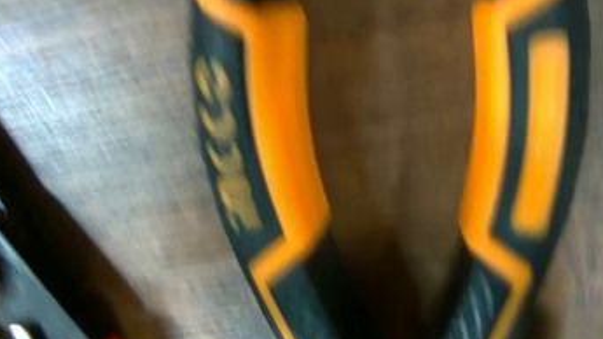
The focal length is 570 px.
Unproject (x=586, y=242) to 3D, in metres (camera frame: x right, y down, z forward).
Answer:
(0.050, 0.013, 0.096)

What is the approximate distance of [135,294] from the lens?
116mm

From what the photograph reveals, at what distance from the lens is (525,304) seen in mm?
82

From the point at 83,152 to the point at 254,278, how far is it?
0.044 metres

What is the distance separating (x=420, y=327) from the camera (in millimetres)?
106

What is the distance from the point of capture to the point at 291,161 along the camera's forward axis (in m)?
0.083

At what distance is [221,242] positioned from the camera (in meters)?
0.109

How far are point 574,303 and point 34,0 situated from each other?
0.110m

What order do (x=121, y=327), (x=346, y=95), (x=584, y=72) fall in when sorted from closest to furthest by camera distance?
1. (x=584, y=72)
2. (x=346, y=95)
3. (x=121, y=327)

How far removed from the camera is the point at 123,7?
9.9 centimetres

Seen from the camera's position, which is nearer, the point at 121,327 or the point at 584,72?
the point at 584,72

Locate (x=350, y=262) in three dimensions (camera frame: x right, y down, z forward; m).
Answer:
(0.009, 0.017, 0.105)

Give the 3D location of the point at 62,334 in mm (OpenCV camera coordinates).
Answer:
(-45, 31, 110)

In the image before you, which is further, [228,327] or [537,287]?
[228,327]

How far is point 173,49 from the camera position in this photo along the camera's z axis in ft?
0.327

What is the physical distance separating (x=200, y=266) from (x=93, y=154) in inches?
1.14

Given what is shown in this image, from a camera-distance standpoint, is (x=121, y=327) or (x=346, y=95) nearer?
(x=346, y=95)

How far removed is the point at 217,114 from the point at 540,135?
4.4 cm

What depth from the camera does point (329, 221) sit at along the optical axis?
0.093 meters

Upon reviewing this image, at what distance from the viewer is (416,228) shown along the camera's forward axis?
10.1 centimetres

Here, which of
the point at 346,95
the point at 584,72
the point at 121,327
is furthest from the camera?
the point at 121,327

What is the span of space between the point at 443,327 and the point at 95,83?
0.073 m
